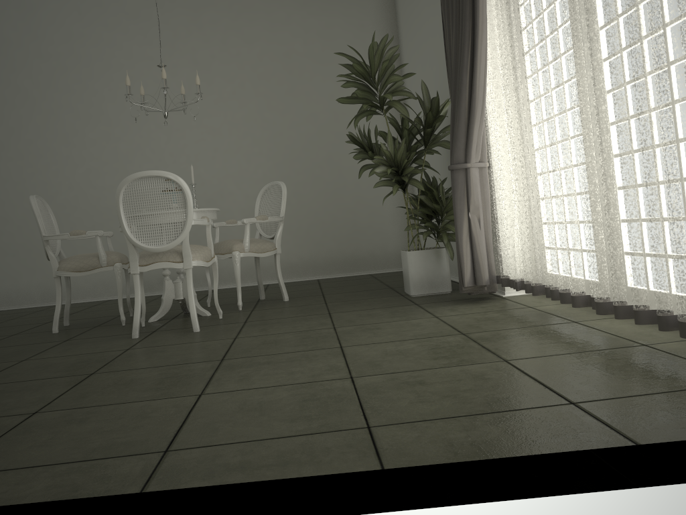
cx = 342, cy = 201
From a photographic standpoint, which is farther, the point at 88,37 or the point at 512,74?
the point at 88,37

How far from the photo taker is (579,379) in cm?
202

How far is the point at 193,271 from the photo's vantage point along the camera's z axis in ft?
22.9

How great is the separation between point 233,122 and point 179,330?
364 cm

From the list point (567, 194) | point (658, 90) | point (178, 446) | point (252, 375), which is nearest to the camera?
point (178, 446)

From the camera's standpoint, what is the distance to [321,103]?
283 inches

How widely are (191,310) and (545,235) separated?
88.6 inches

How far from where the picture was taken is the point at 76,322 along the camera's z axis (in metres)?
4.98

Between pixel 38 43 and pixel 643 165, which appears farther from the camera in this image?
pixel 38 43

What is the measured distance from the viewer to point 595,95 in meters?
2.52

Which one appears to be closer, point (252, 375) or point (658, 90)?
point (658, 90)

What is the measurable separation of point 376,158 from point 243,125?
2.82m

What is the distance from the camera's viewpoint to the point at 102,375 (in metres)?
2.77

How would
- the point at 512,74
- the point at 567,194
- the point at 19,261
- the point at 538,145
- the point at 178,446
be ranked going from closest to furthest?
the point at 178,446, the point at 567,194, the point at 538,145, the point at 512,74, the point at 19,261

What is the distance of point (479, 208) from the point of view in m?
4.00

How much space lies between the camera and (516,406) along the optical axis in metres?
1.79

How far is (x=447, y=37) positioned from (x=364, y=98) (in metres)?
0.76

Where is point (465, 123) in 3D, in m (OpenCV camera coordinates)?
(0.80, -0.51, 3.87)

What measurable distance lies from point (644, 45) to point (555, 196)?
0.98 meters

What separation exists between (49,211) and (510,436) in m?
4.36

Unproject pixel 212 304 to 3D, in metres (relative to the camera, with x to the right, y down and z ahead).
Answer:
(-1.18, 0.93, 5.35)

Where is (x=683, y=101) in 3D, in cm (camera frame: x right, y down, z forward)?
(118, -35, 205)

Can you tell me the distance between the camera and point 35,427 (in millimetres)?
2038
